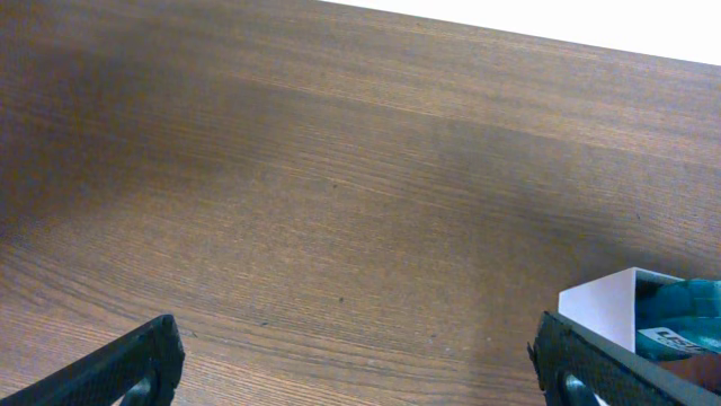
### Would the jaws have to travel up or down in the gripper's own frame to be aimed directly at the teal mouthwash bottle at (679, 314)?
Down.

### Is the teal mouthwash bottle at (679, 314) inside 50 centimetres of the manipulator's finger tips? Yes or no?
Yes.

